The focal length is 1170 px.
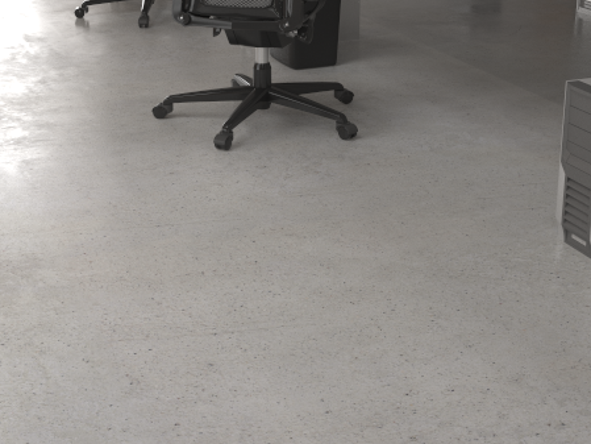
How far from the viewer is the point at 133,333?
281 centimetres

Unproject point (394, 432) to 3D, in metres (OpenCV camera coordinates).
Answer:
(0.20, 0.42, 2.45)

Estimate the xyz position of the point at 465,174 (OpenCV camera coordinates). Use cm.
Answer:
(55, -16, 386)

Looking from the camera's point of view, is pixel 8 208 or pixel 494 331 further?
pixel 8 208

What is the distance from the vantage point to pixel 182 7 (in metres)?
4.04

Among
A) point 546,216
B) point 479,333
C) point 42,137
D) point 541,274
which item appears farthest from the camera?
point 42,137

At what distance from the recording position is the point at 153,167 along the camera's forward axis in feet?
12.8

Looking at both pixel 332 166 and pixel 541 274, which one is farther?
pixel 332 166

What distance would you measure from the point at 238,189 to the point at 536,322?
1.16m

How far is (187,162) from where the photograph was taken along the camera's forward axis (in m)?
3.94

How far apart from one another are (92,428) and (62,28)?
376 cm

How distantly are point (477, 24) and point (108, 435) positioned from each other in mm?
3951

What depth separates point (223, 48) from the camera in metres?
5.43

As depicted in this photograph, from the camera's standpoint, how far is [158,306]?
2.95 metres

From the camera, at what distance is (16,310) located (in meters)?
2.91

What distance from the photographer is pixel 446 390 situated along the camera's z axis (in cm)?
260

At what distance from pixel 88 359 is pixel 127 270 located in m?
0.48

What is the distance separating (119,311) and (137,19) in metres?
3.38

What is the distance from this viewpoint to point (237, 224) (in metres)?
3.45

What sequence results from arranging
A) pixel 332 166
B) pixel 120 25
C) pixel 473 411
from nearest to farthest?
pixel 473 411, pixel 332 166, pixel 120 25

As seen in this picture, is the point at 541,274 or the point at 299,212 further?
the point at 299,212

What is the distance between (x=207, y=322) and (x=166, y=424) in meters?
0.46

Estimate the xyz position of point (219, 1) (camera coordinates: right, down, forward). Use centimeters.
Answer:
(-27, -79, 413)
